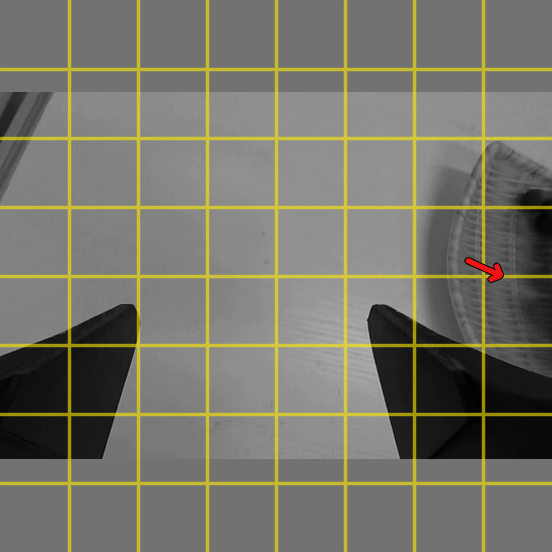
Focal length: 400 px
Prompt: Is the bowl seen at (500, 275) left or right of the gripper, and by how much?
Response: Right by 20 cm

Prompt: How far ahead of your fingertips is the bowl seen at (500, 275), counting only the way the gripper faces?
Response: 12 cm

